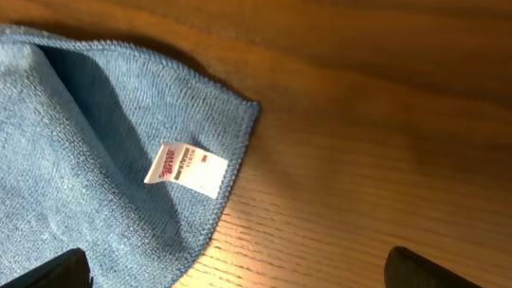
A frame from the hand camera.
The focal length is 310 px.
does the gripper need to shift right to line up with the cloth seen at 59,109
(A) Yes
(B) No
B
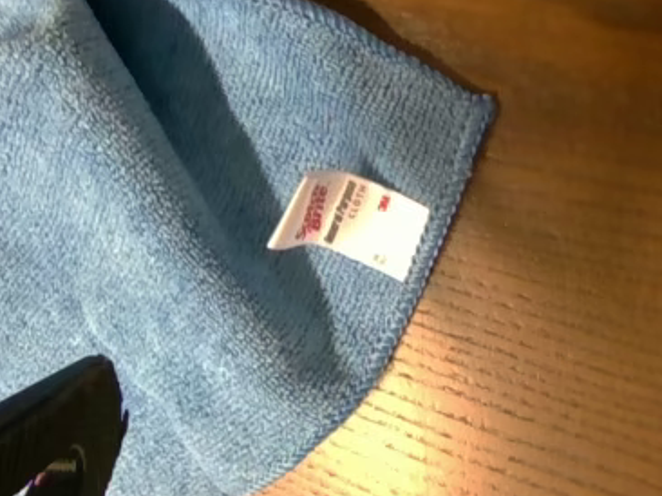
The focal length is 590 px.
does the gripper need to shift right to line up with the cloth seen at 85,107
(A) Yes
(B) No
B
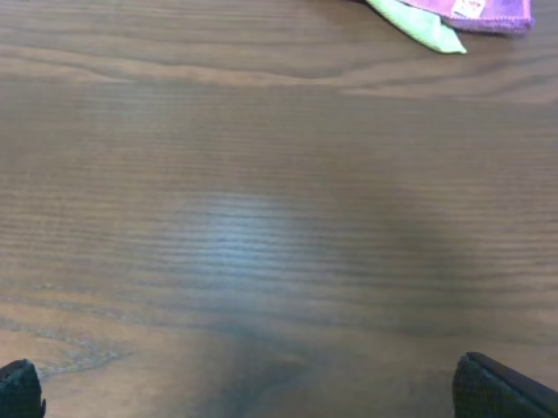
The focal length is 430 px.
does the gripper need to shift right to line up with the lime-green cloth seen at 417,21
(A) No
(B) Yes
B
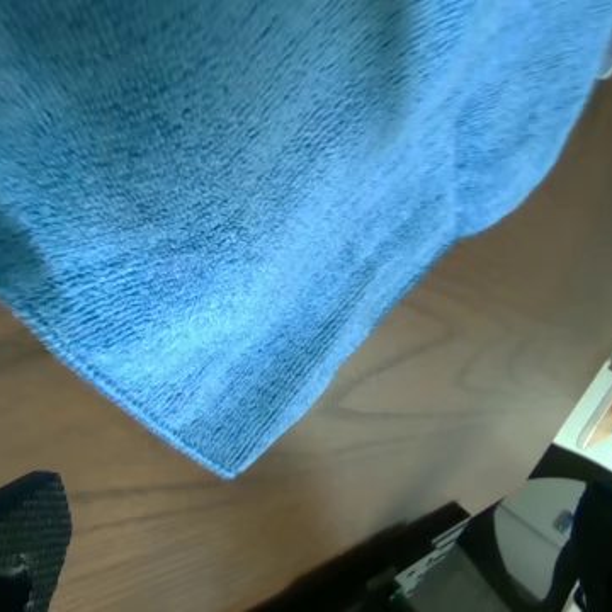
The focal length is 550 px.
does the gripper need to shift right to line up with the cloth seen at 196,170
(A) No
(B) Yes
A
